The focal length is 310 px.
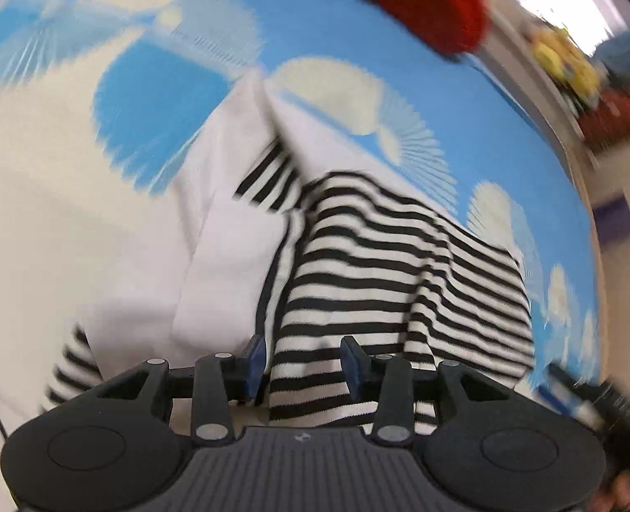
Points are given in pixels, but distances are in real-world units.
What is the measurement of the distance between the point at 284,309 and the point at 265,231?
5.2 cm

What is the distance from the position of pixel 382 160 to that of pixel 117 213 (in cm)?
24.2

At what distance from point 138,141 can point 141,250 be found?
0.082 m

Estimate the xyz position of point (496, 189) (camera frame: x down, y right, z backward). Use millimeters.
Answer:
(-106, 284, -413)

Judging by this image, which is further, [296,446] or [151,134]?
[151,134]

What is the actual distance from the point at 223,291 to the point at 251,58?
22.6 centimetres

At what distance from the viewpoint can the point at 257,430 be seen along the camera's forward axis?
58mm

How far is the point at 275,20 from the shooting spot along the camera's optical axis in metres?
0.288

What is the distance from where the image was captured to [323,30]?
323mm

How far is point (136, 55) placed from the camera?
193 millimetres

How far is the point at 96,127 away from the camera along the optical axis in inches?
6.58

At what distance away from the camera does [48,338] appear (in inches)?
4.86

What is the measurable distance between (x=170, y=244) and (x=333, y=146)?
15.1 centimetres

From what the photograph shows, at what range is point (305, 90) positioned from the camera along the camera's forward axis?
273mm

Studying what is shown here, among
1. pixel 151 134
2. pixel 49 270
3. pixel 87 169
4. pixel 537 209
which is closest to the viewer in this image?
pixel 49 270

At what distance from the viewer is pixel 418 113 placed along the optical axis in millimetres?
360

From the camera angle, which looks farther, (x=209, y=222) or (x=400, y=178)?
(x=400, y=178)

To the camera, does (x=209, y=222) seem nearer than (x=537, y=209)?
Yes

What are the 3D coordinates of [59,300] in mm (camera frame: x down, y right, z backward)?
(25, -150, -133)

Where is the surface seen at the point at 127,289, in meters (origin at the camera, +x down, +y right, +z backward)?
(0.019, -0.110, -0.156)

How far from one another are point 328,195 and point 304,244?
0.042 metres

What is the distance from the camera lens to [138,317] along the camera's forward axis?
15.5cm

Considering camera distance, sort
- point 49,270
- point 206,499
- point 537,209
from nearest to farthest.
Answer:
point 206,499 → point 49,270 → point 537,209
